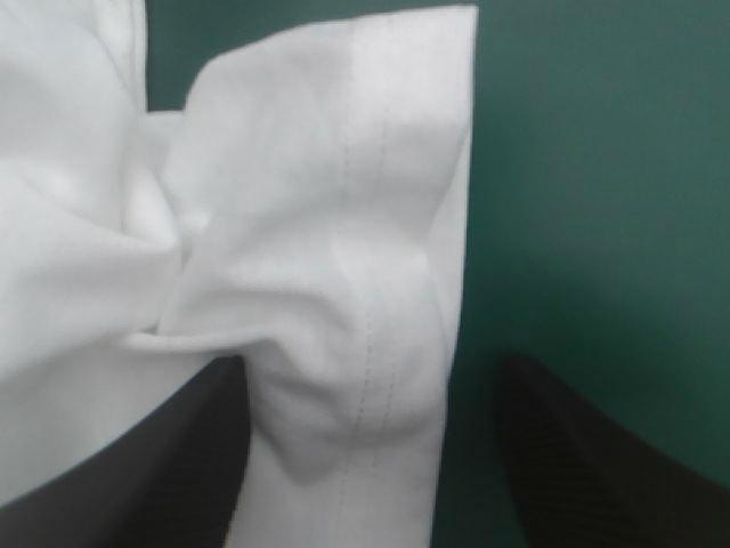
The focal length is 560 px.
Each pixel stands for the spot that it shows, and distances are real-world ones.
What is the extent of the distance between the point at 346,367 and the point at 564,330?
0.049m

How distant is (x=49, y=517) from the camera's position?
0.065 metres

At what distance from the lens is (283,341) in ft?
0.365

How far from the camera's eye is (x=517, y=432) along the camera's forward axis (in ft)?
0.358

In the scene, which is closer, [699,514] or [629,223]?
[699,514]

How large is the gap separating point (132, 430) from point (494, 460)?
0.267 ft

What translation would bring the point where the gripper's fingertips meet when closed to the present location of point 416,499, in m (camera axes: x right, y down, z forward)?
(0.010, 0.024, 0.003)

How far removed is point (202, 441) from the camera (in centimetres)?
9.3

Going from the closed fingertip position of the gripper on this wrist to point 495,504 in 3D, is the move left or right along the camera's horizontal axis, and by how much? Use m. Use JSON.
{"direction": "right", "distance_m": 0.029}

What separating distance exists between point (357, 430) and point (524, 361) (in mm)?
37

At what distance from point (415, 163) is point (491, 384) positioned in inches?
2.20

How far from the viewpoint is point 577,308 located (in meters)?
0.121

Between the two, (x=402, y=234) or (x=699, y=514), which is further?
(x=402, y=234)

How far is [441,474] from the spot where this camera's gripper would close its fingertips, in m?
0.030

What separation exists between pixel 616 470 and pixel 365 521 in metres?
0.066

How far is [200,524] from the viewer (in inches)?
3.66

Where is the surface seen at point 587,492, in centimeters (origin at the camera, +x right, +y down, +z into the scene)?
(3.1, 3.4, 7.9)

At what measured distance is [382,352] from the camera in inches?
4.28

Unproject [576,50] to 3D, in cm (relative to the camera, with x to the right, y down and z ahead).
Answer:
(4.2, -3.8, 11.1)

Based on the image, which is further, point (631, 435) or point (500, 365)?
point (500, 365)

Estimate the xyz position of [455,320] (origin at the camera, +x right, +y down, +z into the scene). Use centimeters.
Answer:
(1.9, 1.5, 11.7)

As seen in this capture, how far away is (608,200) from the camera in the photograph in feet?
0.380

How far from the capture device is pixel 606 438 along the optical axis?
85 millimetres

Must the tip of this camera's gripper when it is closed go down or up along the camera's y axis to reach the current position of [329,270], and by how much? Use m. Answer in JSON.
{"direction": "up", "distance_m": 0.028}

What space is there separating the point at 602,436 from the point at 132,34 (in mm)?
117
